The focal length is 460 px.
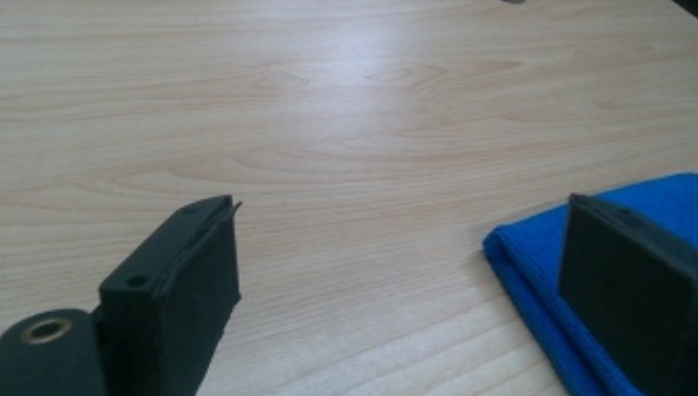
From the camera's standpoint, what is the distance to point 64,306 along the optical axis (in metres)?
0.155

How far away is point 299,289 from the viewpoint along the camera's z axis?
18.1 cm

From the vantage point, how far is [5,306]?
0.151 m

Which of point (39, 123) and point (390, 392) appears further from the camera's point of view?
point (39, 123)

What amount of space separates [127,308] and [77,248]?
0.408ft

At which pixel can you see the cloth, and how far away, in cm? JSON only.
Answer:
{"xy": [694, 214], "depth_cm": 23.4}

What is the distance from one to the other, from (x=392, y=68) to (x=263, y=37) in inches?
3.24

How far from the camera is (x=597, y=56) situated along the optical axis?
0.379m

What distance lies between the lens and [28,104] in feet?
0.669

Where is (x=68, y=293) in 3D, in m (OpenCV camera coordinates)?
(-0.097, 0.033, 0.158)

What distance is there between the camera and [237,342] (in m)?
0.162

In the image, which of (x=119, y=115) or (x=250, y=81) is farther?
(x=250, y=81)

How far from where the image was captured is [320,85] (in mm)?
264

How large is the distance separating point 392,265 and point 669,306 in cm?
13.3

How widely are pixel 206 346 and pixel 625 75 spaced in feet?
1.316

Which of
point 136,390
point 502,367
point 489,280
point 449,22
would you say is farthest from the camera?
point 449,22

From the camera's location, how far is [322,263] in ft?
0.626

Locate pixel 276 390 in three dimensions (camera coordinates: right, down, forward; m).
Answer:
(-0.025, 0.065, 0.156)
